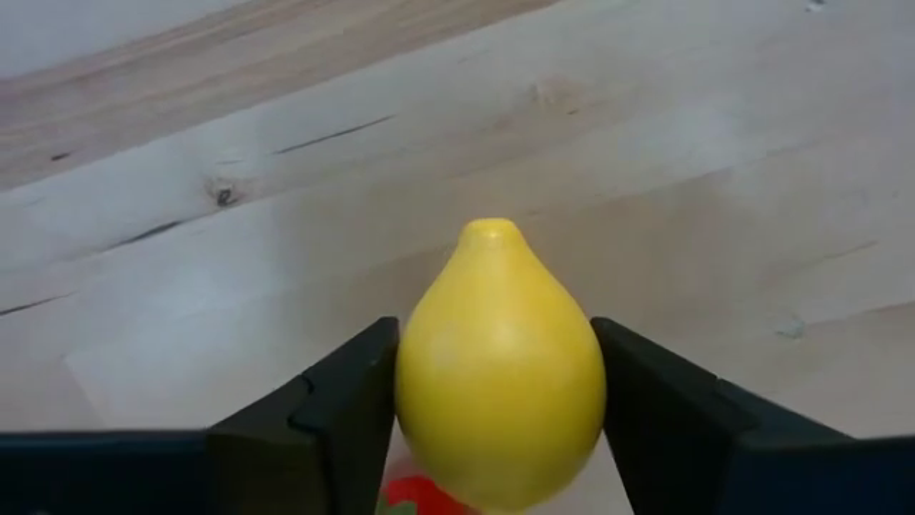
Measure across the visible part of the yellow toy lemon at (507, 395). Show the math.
Real span: about 4.4 cm
Endpoints: (426, 292), (572, 478)
Apparent span = sqrt((572 - 426)^2 + (478 - 292)^2) = 236 px
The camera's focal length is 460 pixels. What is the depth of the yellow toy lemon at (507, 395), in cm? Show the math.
Distance from the camera = focal length * real span / apparent span = 460 * 4.4 / 236 = 8.6 cm
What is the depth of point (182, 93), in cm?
10.3
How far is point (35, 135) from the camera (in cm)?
10.8
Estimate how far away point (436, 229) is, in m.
0.11
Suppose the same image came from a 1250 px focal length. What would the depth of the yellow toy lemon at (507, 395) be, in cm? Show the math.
Distance from the camera = focal length * real span / apparent span = 1250 * 4.4 / 236 = 23.3 cm
